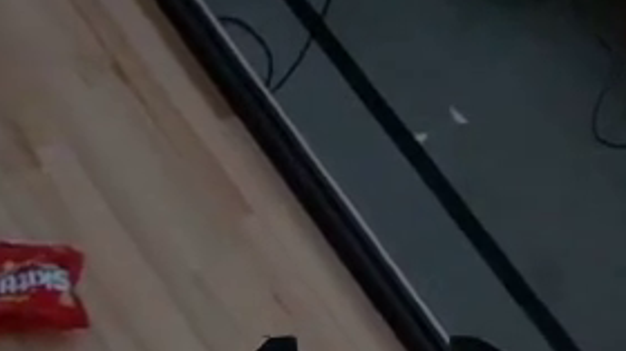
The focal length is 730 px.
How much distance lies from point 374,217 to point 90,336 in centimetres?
134.0

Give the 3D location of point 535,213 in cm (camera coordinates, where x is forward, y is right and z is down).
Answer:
(199.1, 60.9, 10.7)

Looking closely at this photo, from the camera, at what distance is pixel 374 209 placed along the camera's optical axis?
69.24 inches

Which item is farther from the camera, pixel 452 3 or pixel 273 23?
pixel 452 3

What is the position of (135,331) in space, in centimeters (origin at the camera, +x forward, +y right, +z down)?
(44.3, -11.0, 9.7)

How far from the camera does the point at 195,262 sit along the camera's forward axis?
48.7 cm

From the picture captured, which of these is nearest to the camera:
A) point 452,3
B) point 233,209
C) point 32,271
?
point 32,271

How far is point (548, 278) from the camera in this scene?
187.6 centimetres

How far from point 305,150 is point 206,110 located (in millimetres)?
82

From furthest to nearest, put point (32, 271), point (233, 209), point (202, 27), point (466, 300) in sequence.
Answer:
point (466, 300), point (202, 27), point (233, 209), point (32, 271)

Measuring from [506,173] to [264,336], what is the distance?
165.1 cm

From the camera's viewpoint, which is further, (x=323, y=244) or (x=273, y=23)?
(x=273, y=23)

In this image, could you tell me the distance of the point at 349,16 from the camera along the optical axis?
212.2 centimetres

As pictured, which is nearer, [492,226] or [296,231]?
[296,231]

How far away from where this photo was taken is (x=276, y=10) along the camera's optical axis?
200.8cm

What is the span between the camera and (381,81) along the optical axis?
2.024 metres

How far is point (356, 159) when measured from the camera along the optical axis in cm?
182.4

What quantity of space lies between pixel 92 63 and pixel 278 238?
0.188 meters

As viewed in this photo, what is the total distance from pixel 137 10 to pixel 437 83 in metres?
1.603

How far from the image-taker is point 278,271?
512 mm

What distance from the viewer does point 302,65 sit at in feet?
6.332

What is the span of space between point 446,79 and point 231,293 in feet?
5.753

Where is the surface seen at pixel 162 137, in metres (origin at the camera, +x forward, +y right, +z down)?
(0.533, -0.110, -0.027)
